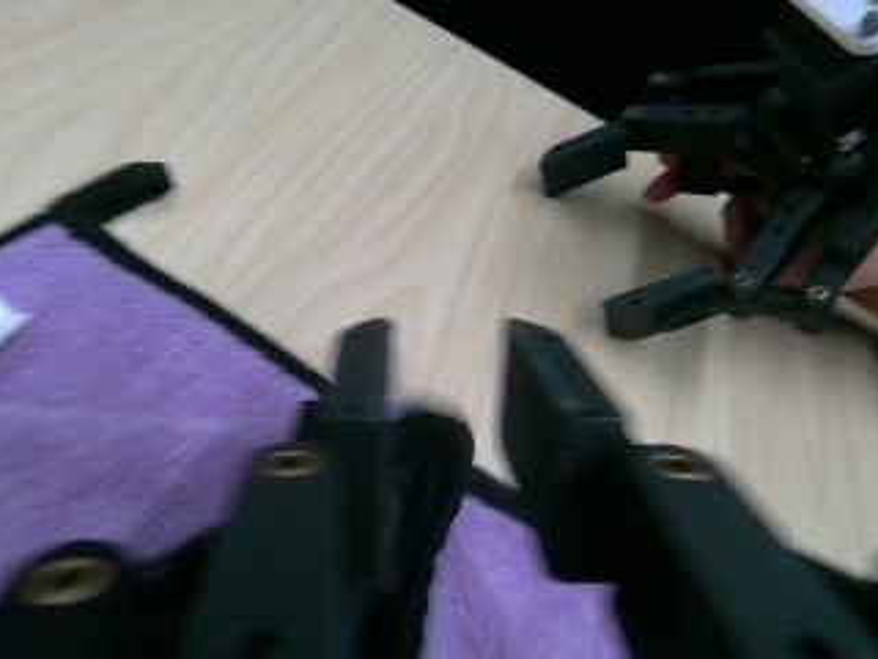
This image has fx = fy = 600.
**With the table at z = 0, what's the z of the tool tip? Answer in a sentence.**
The tips are 6.4 cm up.

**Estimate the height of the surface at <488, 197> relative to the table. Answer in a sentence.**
It's 0.0 cm up.

